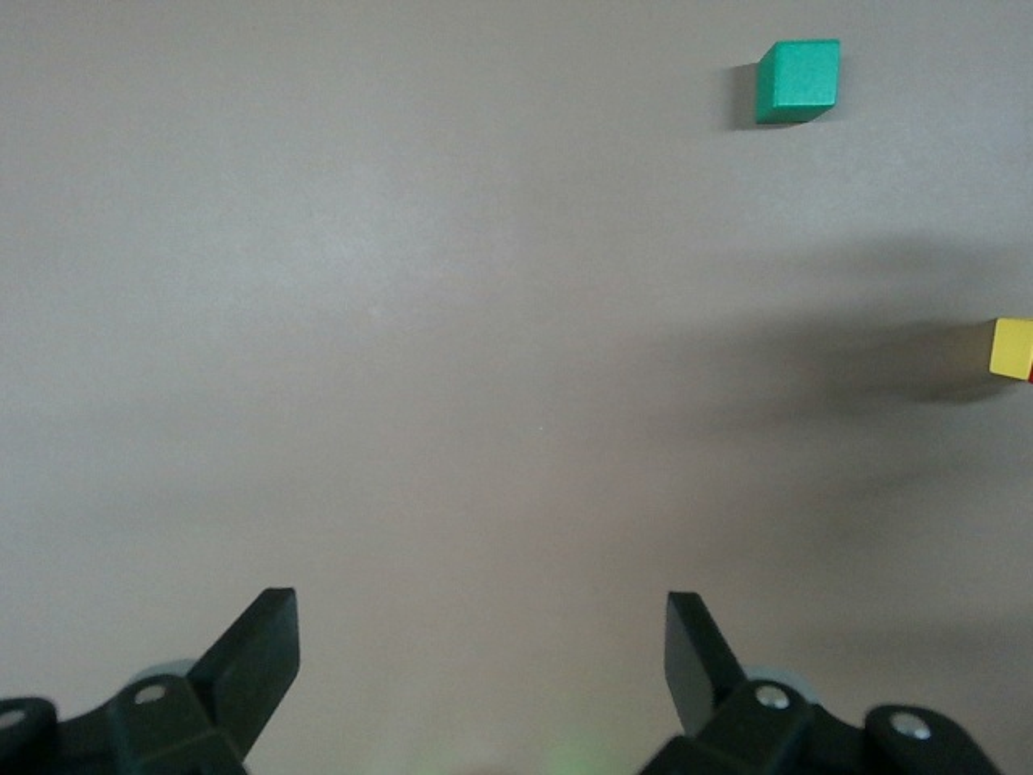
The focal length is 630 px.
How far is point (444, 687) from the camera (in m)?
0.657
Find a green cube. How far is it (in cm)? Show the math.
Location: (798, 73)
Edge pixels: (797, 41), (797, 121)
Size in pixels = 121 - 41 = 80 px
True size ≈ 6.1 cm
Depth = focal length · true size / size in pixels = 630 · 6.1 / 80 = 48.0 cm
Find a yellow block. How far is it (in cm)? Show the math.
Location: (1009, 343)
Edge pixels: (1011, 318), (1011, 377)
Size in pixels = 377 - 318 = 59 px
True size ≈ 5.1 cm
Depth = focal length · true size / size in pixels = 630 · 5.1 / 59 = 54.5 cm
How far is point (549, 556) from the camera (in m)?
0.623
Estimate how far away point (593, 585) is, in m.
0.625
